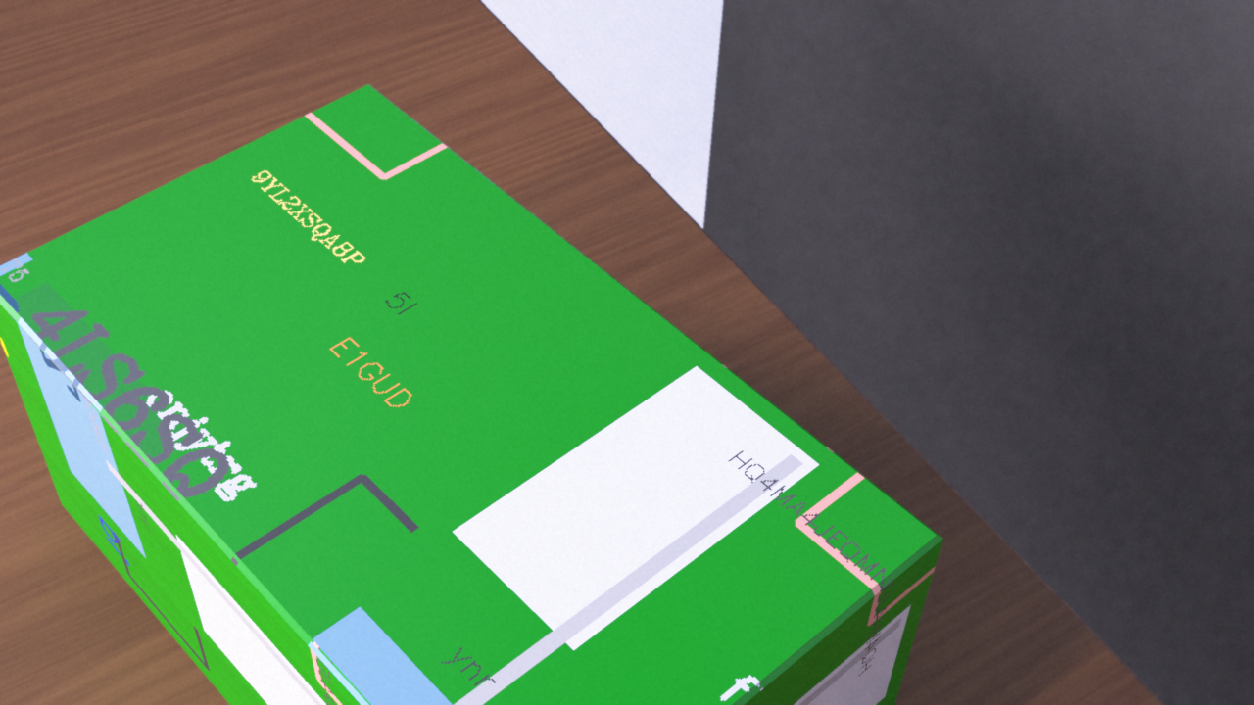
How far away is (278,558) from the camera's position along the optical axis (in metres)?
0.226

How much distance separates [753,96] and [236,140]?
0.634m

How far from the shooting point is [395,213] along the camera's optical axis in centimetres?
27.5

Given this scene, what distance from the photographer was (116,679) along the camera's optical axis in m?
0.283

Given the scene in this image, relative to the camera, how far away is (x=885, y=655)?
0.808 feet

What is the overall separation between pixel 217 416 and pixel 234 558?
1.05 inches

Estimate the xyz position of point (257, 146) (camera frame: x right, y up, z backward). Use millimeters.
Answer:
(-66, 37, -286)

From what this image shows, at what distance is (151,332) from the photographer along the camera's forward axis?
25.5 cm

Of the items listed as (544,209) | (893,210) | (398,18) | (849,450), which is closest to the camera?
(849,450)

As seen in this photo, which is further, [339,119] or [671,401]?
[339,119]

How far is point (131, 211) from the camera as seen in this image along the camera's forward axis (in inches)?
10.77

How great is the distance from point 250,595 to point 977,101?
639 mm

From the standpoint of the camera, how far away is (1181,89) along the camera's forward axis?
0.684m

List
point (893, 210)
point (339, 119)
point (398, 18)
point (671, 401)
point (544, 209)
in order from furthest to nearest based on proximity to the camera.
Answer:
point (893, 210) → point (398, 18) → point (544, 209) → point (339, 119) → point (671, 401)

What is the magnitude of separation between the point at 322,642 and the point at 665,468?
0.185ft

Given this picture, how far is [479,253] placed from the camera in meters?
0.269

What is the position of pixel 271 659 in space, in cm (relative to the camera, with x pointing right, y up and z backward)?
(-5.3, -4.5, -23.8)

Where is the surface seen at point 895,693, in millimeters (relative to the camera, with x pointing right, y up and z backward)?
(44, -56, -263)

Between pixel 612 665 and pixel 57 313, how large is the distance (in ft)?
0.359

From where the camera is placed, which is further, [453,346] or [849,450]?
[849,450]

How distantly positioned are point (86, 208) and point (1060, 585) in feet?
2.209

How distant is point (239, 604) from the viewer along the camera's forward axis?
0.774 ft

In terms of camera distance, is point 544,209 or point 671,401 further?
point 544,209
